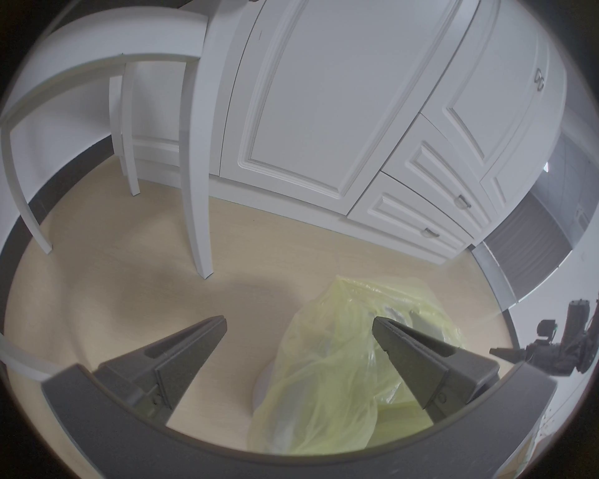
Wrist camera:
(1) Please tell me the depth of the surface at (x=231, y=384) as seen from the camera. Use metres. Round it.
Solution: About 0.20 metres.
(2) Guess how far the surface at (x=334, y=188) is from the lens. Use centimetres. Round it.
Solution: 44 centimetres, roughly.
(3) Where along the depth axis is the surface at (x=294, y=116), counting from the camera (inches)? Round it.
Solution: It's 12 inches away.
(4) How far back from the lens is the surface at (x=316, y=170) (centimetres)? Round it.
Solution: I'd say 40 centimetres.
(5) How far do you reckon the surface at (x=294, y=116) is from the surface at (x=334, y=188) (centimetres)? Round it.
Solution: They're about 22 centimetres apart.
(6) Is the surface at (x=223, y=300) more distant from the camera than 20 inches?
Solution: no
